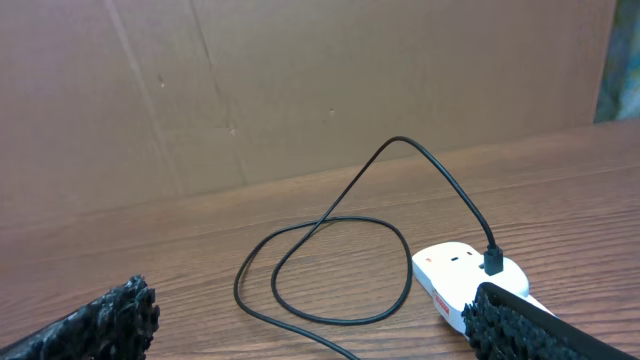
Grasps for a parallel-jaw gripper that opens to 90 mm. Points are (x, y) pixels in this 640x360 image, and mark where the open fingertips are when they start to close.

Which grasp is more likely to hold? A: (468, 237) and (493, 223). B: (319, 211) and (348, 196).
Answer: A

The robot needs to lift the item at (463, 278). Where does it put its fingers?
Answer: [[460, 239], [495, 218]]

